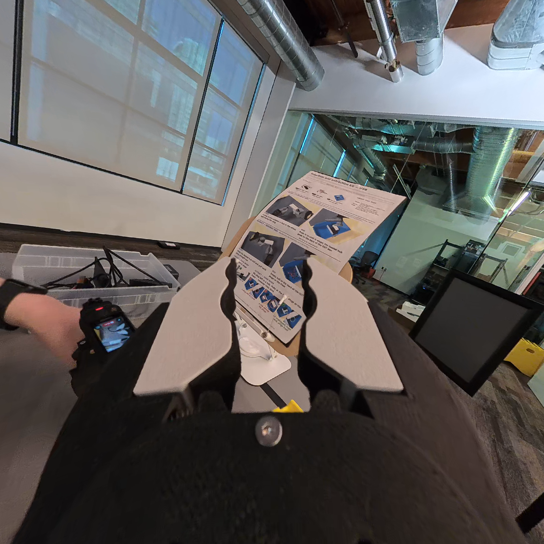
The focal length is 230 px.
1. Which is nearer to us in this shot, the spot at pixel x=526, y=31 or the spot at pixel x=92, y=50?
spot at pixel x=526, y=31
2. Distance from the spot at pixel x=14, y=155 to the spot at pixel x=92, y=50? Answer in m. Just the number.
1.2
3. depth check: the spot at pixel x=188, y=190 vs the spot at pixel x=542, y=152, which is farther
spot at pixel x=188, y=190
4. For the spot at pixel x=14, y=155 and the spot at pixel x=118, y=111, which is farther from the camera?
spot at pixel x=118, y=111
